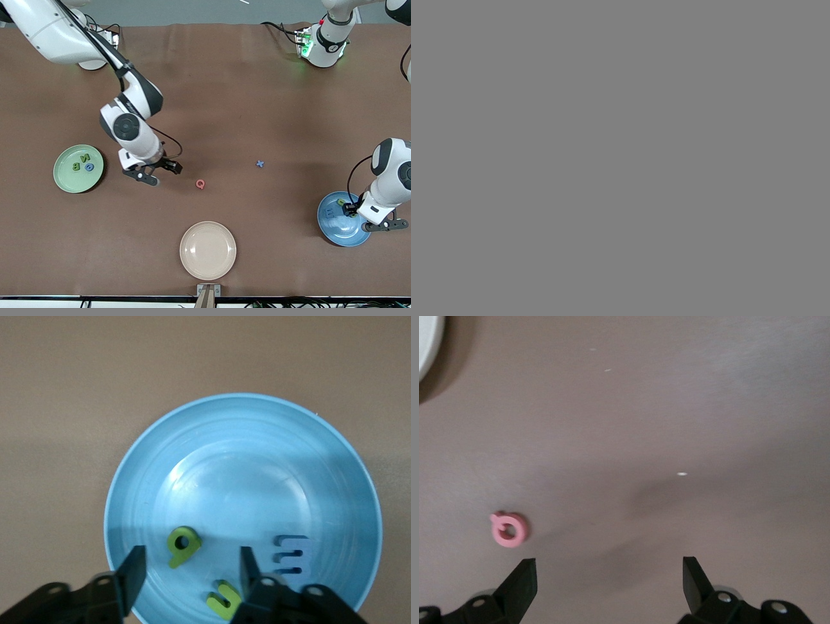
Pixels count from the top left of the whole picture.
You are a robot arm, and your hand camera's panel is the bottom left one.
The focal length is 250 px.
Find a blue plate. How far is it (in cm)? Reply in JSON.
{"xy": [244, 463], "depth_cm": 19.8}
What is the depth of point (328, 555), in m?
0.192
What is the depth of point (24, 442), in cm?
21.7
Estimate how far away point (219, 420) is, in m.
0.190
